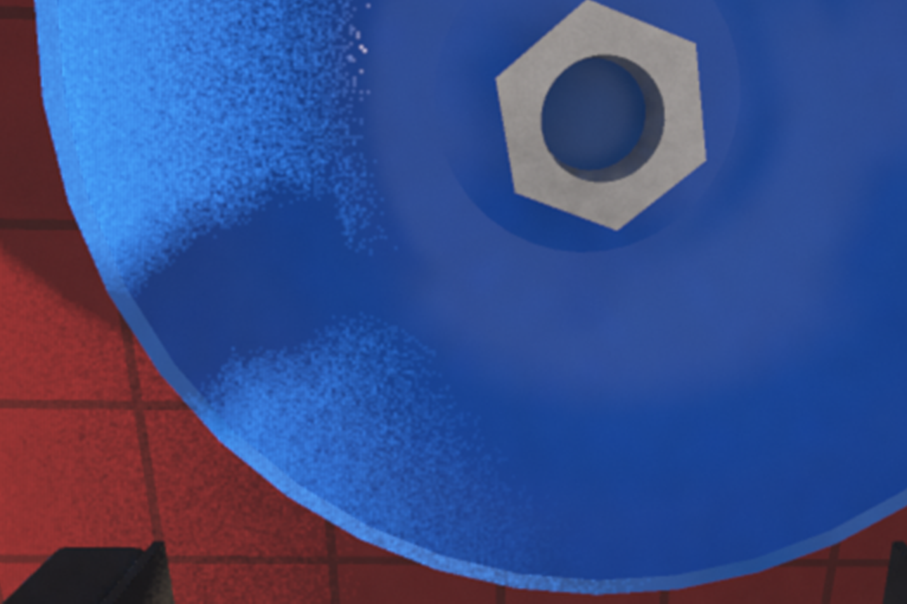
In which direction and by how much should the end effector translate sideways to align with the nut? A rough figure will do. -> That's 26 millimeters to the right.
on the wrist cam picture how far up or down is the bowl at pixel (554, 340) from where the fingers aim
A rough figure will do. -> I'd say 9 millimeters up.
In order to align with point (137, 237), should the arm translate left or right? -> Point (137, 237)? left.
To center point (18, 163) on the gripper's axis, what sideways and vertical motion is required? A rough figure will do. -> Shift 117 millimeters to the left and 49 millimeters up.
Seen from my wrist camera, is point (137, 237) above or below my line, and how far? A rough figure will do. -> 42 millimeters up relative to the gripper axis.
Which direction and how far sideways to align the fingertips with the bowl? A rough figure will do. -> 6 millimeters to the right.
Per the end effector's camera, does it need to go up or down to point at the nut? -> Up, toward the nut.
